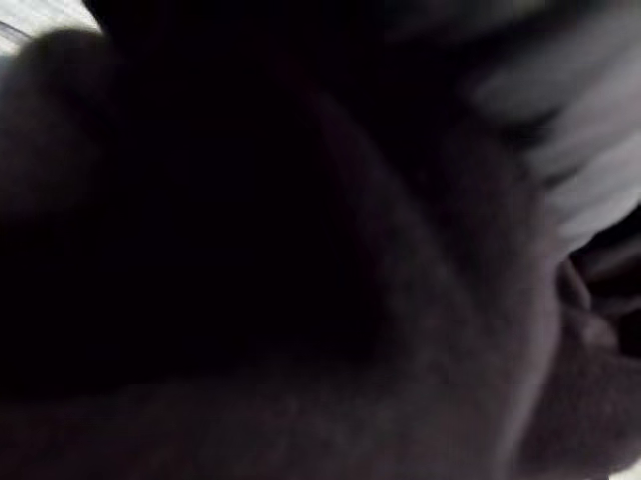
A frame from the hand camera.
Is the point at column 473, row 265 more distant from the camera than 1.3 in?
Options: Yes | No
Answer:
Yes
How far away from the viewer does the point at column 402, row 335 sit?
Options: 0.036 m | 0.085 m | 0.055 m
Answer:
0.055 m
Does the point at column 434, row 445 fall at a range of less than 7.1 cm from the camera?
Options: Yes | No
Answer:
Yes
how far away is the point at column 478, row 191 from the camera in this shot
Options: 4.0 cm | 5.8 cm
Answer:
5.8 cm
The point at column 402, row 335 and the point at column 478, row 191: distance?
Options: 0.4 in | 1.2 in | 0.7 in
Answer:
1.2 in
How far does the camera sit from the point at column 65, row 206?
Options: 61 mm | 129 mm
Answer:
61 mm
